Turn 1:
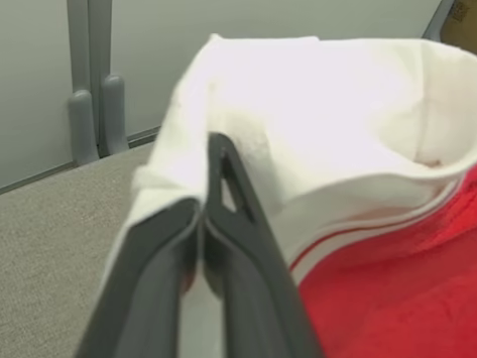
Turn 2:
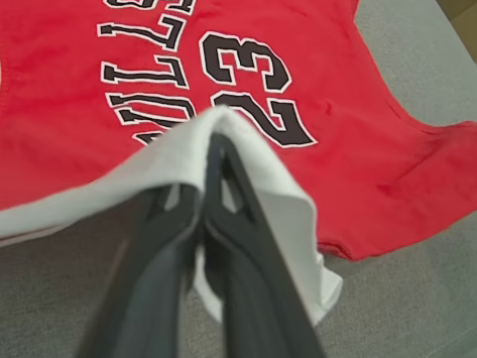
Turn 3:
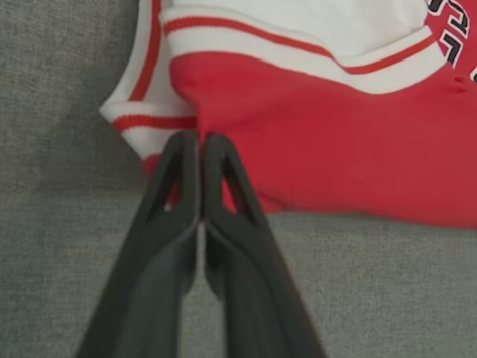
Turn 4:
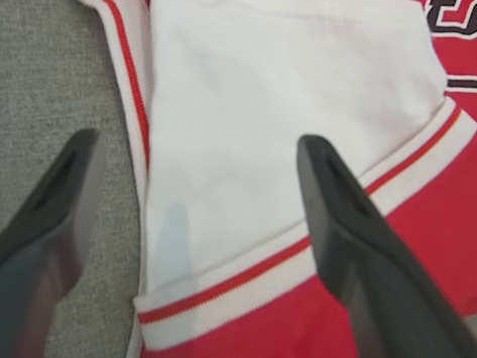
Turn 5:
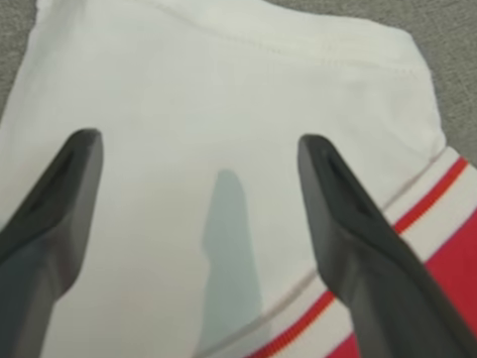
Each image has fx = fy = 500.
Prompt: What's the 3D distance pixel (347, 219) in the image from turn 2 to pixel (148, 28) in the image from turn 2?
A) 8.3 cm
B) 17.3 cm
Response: B

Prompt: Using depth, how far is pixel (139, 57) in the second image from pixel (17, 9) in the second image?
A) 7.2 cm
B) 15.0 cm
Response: A

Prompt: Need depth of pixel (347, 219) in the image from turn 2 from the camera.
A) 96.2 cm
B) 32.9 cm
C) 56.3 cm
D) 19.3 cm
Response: B

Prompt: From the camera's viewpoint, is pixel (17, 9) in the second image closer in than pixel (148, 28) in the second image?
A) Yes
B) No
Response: A

